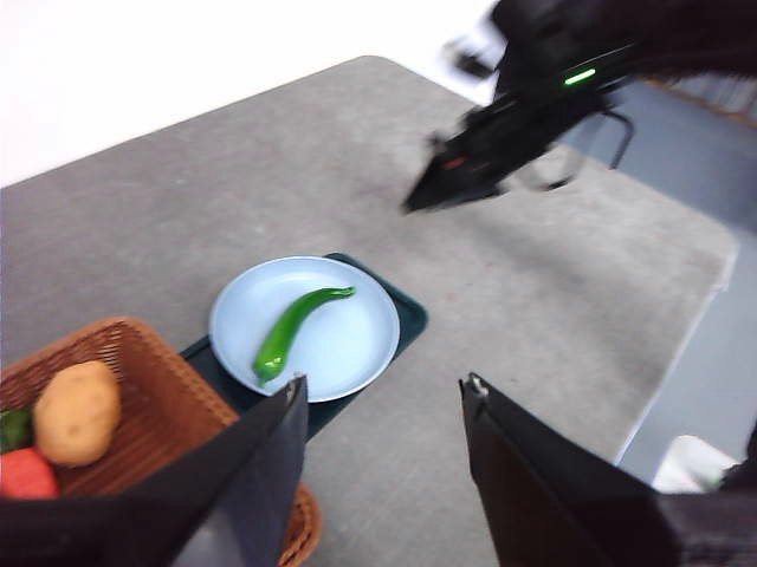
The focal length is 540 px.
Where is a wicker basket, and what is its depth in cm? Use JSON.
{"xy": [172, 412], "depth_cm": 49.5}
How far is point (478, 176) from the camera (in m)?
0.426
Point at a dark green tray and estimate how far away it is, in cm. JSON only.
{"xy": [414, 318], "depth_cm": 64.2}
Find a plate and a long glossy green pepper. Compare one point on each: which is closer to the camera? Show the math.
Plate: at (345, 341), depth: about 60.3 cm
Long glossy green pepper: at (269, 363), depth: about 54.7 cm
Comparison: 54.7 < 60.3
Closer: long glossy green pepper
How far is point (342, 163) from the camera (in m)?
0.844
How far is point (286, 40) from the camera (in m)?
0.962
